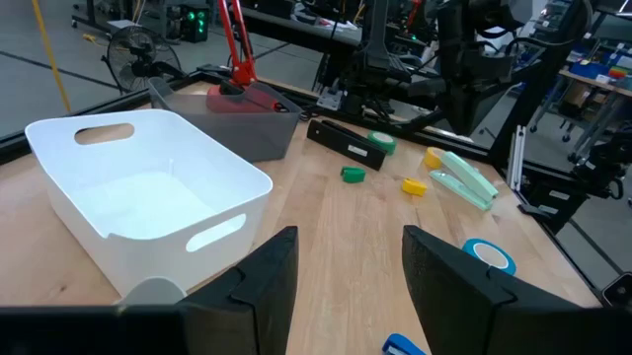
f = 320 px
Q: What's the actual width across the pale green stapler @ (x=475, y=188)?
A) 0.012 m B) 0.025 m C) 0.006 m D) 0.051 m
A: D)
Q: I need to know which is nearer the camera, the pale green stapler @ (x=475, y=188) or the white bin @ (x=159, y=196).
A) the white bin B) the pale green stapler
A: A)
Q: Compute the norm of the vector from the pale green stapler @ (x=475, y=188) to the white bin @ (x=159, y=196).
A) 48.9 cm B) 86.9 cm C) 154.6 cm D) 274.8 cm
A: A)
